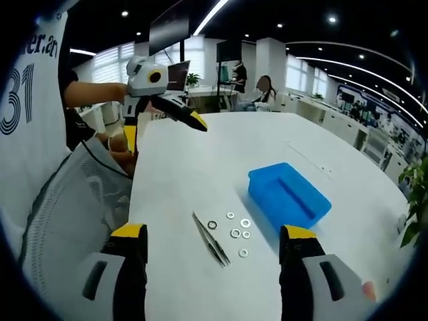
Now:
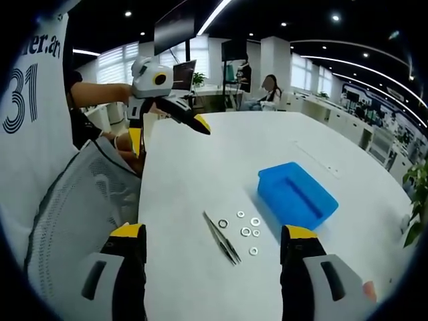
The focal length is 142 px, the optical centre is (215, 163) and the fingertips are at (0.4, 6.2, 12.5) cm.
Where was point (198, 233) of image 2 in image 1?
[189, 234]
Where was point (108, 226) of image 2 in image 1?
[100, 226]
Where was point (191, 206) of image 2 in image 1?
[182, 206]
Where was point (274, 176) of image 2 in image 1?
[265, 176]
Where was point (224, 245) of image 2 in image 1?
[213, 246]
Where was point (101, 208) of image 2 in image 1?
[94, 209]
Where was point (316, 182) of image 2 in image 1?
[308, 182]
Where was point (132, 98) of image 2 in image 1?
[127, 97]
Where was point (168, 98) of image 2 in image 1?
[163, 96]
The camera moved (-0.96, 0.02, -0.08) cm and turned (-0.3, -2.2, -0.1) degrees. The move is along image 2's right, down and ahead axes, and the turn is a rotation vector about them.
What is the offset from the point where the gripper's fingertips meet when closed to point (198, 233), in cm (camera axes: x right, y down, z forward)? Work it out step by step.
Same point in image 1: (189, 234)
Lens distortion: small
With the camera's turn undone = (189, 234) rotated by (0.3, 2.2, 0.1) degrees = (195, 233)
Disparity in x = 195 - 198 = -3 px, too small to triangulate
Depth by eye ≈ 22.9 cm
Right of the camera ≈ -3.0 cm
Down from the camera ≈ 12.5 cm
Offset = (right, down, depth) - fingertips = (-3.0, 12.5, 22.9) - (0.4, 6.2, 12.5) = (-3.4, 6.3, 10.4) cm
Between the fingers? no
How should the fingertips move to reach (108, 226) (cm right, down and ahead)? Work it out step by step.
Same point in image 1: (100, 226)
Lens distortion: too large to triangulate
Depth by eye ≈ 19.3 cm
Right of the camera ≈ -20.7 cm
Down from the camera ≈ 12.0 cm
Offset = (right, down, depth) - fingertips = (-20.7, 12.0, 19.3) - (0.4, 6.2, 12.5) = (-21.1, 5.8, 6.8) cm
Between the fingers? no
